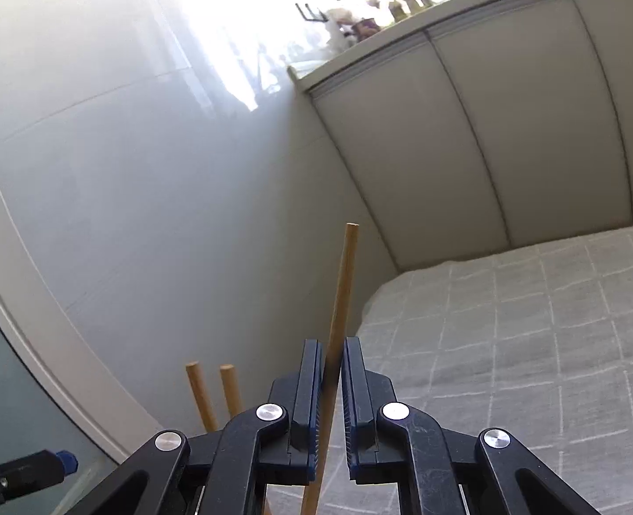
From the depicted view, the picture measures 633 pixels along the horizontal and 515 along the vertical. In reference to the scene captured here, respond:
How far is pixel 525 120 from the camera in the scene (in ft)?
2.01

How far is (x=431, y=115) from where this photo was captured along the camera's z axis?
28.96 inches

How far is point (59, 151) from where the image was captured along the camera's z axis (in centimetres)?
38.7

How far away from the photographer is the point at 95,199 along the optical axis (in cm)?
43.4

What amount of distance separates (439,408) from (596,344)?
0.18 metres

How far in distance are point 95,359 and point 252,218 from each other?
1.423ft

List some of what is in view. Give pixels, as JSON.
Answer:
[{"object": "thin round wooden chopstick", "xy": [341, 289]}]

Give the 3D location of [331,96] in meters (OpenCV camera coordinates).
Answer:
(0.038, -0.452, 0.840)

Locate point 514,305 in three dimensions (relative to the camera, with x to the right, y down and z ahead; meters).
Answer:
(0.242, 0.059, 0.346)

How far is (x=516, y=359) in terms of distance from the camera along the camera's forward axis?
0.28 m

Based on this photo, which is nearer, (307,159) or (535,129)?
(535,129)

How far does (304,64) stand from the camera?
876 mm

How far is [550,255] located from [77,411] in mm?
627

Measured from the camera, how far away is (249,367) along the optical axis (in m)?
0.59

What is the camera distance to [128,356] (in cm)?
43.4

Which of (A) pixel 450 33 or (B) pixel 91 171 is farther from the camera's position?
(A) pixel 450 33

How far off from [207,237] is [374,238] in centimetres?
54.9

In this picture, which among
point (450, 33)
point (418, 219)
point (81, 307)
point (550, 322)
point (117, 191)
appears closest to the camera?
point (550, 322)
